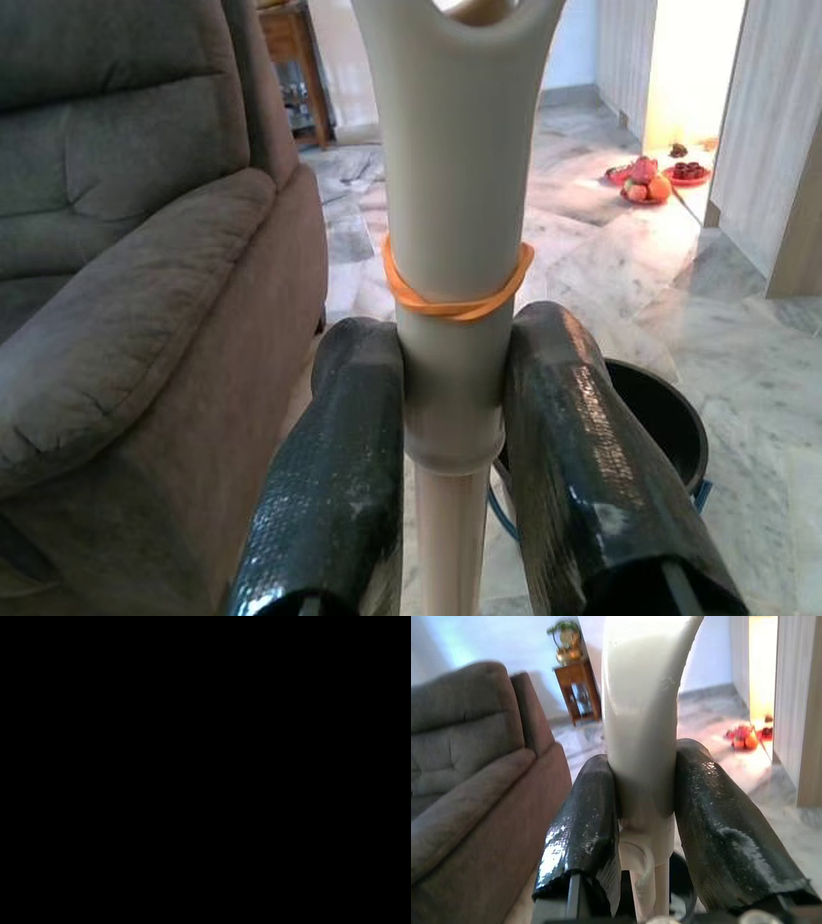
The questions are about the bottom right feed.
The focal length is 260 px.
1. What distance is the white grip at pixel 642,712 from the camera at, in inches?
2.7 inches
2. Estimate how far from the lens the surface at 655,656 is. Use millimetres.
65 millimetres
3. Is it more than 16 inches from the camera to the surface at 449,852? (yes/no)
yes
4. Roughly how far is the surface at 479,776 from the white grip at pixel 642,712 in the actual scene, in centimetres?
102.6 centimetres
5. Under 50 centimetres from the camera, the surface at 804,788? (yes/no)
no
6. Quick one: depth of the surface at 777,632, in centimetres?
114.2 centimetres
